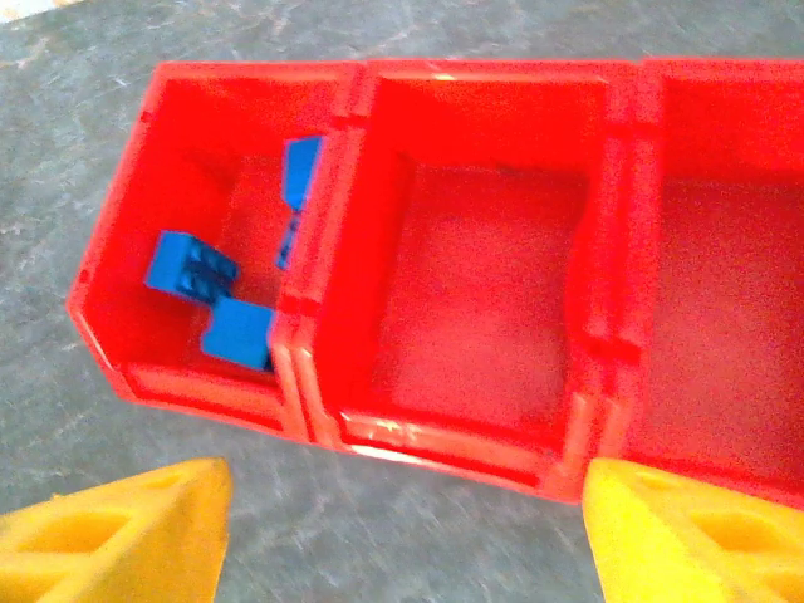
gripper right or left of the small blue brick near (235, 338)?
[A] right [B] left
Answer: [A] right
Is the gripper located right or left of the small blue lego near (189, 269) in the camera view?
[A] right [B] left
Answer: [A] right
